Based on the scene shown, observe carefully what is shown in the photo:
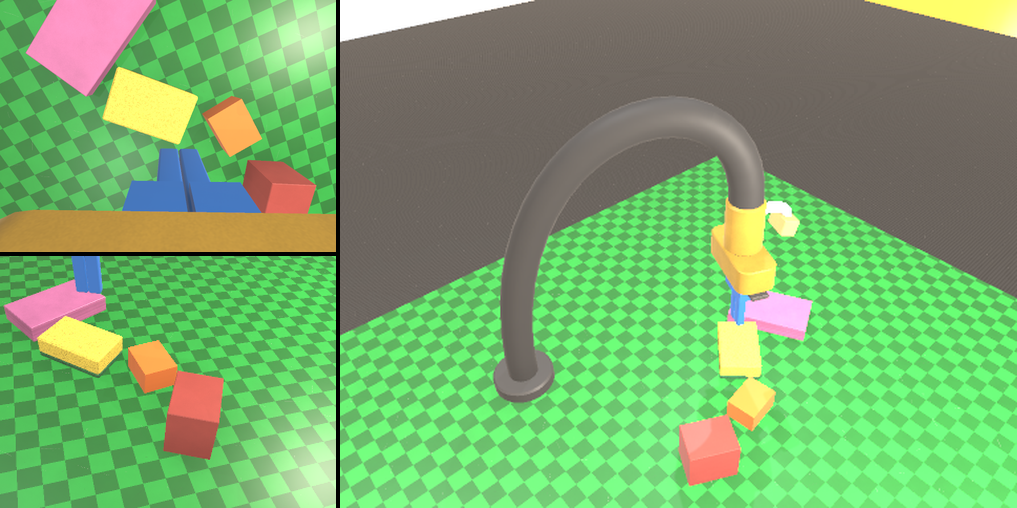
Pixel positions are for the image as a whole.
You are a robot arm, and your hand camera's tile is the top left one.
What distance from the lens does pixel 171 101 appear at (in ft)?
0.722

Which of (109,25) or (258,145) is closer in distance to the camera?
(109,25)

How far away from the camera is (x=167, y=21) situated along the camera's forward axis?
22.7 centimetres

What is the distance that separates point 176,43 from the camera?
0.765 ft

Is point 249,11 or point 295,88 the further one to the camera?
point 295,88

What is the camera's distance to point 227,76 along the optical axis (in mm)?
246

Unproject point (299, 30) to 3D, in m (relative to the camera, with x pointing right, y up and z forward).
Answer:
(0.159, 0.116, 0.236)

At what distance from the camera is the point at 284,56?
24.3cm

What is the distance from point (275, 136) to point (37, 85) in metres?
0.318

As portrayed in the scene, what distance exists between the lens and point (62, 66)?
0.210 meters

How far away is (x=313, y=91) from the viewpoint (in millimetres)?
257

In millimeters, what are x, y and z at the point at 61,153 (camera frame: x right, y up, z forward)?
(-144, -37, 262)

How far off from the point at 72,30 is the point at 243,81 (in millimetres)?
207

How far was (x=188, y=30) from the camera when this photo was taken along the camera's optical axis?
0.755ft

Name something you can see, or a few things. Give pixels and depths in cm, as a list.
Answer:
- sponge (149, 106): 22.0 cm
- block (232, 125): 23.0 cm
- box (87, 37): 20.4 cm

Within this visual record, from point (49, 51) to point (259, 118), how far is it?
0.265 meters

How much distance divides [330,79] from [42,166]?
1.316 ft

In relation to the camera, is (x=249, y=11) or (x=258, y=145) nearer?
(x=249, y=11)
